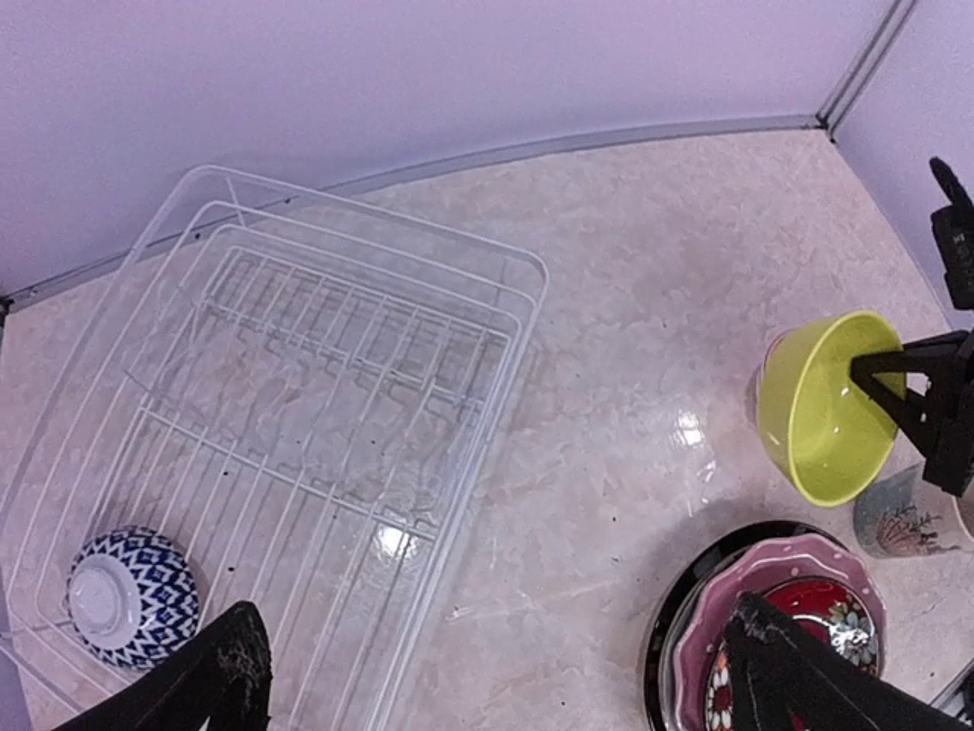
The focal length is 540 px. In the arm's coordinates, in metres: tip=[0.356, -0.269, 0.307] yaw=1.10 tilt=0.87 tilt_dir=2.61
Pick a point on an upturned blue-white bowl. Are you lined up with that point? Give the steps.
Upturned blue-white bowl: at (134, 597)
Spot straight below the gripper: (464, 602)
Gap right in the picture ≈ -0.228 m
Gap up in the picture ≈ -0.015 m
Picture right, in the arm's axes = (cos(yaw), sin(yaw)) = (cos(1.10), sin(1.10)) = (0.454, 0.891)
Picture up, in the arm's axes = (-sin(yaw), cos(yaw)) = (-0.891, 0.454)
Move = gap right · picture right + gap up · picture up = -0.228 · (0.454, 0.891) + (-0.015) · (-0.891, 0.454) = (-0.090, -0.210) m
New position = tip + move = (0.356, -0.269) + (-0.090, -0.210) = (0.266, -0.479) m
Distance to move = √((-0.090)² + (-0.210)²) = 0.228 m
Lined up (within 0.02 m)? 0.228 ≥ 0.02, so no
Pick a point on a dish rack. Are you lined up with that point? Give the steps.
Dish rack: at (335, 396)
Spot straight below the gripper: (464, 602)
Gap right in the picture ≈ -0.106 m
Gap up in the picture ≈ 0.162 m
Picture right, in the arm's axes = (cos(yaw), sin(yaw)) = (cos(1.10), sin(1.10)) = (0.454, 0.891)
Picture up, in the arm's axes = (-sin(yaw), cos(yaw)) = (-0.891, 0.454)
Move = gap right · picture right + gap up · picture up = -0.106 · (0.454, 0.891) + 0.162 · (-0.891, 0.454) = (-0.192, -0.021) m
New position = tip + move = (0.356, -0.269) + (-0.192, -0.021) = (0.164, -0.290) m
Distance to move = √((-0.192)² + (-0.021)²) = 0.193 m
Lined up (within 0.02 m)? 0.193 ≥ 0.02, so no
